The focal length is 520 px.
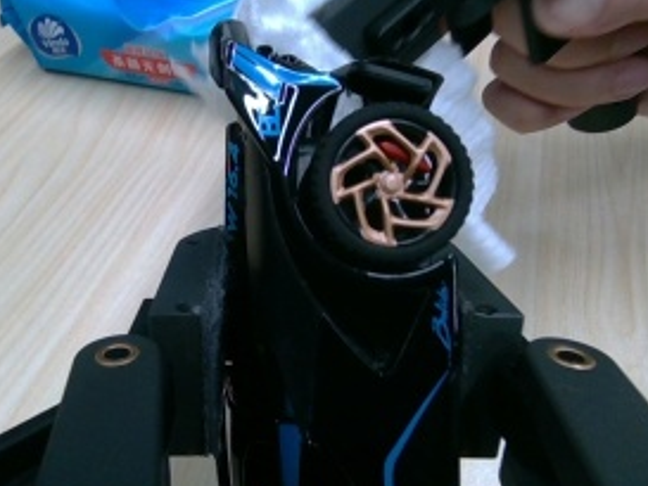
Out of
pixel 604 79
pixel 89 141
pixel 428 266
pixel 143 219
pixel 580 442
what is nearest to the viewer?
pixel 580 442

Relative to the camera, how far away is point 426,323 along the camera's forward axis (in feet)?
0.258

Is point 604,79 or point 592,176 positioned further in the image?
point 592,176

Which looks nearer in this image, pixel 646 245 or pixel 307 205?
pixel 307 205

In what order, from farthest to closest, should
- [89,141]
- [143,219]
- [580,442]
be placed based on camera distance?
1. [89,141]
2. [143,219]
3. [580,442]

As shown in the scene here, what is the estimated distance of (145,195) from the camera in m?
0.258

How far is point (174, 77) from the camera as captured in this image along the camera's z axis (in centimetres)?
29.5

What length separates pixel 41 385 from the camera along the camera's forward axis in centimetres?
19.4

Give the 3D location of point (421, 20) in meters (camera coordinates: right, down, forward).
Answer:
(0.023, -0.053, 0.125)

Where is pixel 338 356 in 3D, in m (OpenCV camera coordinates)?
(0.002, 0.017, 0.077)

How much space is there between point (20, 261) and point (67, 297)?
3.4 cm

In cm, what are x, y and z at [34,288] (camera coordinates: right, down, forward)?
(-13.1, 2.1, 22.0)

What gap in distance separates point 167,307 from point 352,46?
0.078 meters

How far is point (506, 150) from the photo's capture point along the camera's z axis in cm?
29.3

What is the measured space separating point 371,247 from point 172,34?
247 millimetres

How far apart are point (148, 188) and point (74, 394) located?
0.712ft

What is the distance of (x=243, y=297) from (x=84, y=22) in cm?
26.6

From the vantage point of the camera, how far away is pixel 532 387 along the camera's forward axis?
6.9 centimetres

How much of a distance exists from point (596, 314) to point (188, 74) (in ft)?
0.783

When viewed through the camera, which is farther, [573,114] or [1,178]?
[1,178]

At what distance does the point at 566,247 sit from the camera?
0.253 meters

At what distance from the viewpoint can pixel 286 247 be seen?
7.8cm

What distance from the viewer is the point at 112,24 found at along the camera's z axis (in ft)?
0.908
